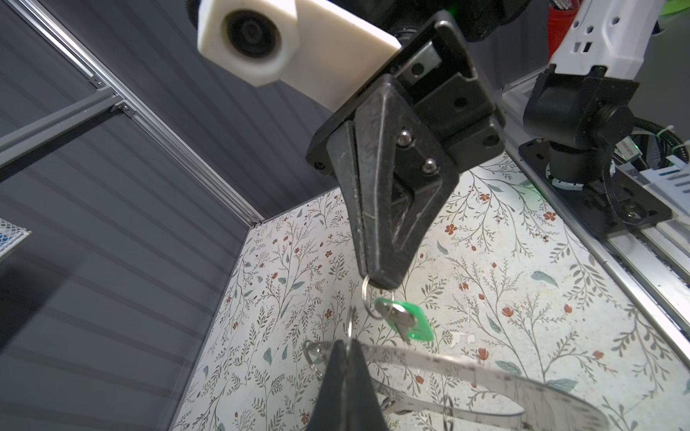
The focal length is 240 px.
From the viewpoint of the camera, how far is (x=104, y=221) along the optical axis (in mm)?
491

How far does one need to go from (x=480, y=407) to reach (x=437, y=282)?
14.3 cm

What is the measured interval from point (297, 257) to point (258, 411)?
27.6 cm

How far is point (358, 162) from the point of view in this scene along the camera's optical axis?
11.2cm

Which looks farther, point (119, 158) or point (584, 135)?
point (119, 158)

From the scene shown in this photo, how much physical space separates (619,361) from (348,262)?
35.7 cm

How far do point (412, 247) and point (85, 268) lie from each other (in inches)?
24.23

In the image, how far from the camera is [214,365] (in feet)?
1.62

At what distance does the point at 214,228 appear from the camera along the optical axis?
2.355 ft

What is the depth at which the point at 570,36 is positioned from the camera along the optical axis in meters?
0.26

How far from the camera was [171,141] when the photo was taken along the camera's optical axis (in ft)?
2.14

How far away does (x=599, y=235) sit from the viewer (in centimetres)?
28.7

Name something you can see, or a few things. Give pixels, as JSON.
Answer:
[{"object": "split ring", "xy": [365, 299]}, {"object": "silver key", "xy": [395, 315]}]

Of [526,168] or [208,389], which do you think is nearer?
[526,168]

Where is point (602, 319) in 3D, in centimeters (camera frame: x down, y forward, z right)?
(10.0, 24.8, 26.3)

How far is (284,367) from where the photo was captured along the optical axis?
15.93 inches

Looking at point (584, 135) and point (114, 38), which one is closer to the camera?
point (584, 135)

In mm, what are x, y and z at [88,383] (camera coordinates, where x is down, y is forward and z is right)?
(262, 404, -431)
